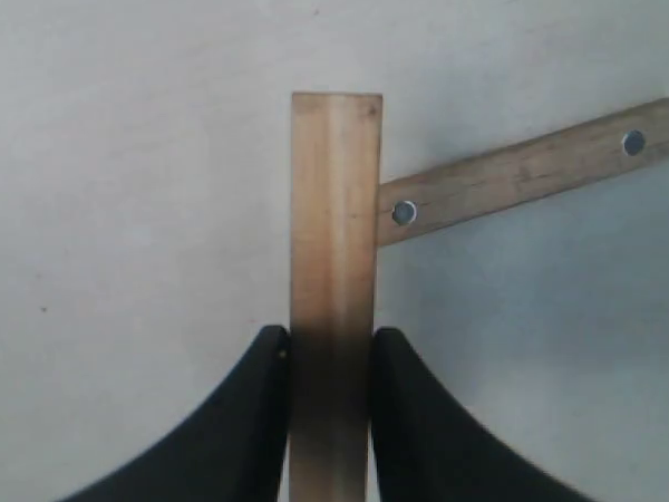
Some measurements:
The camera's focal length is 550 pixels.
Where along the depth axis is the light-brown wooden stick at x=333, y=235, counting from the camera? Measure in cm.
9.6cm
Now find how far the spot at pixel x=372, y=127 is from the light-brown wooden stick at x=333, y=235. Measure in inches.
0.8in
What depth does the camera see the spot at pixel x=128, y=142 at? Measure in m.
0.165m
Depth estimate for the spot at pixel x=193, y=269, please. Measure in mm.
177mm
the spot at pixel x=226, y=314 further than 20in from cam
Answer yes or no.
no
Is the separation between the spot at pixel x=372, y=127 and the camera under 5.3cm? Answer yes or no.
no
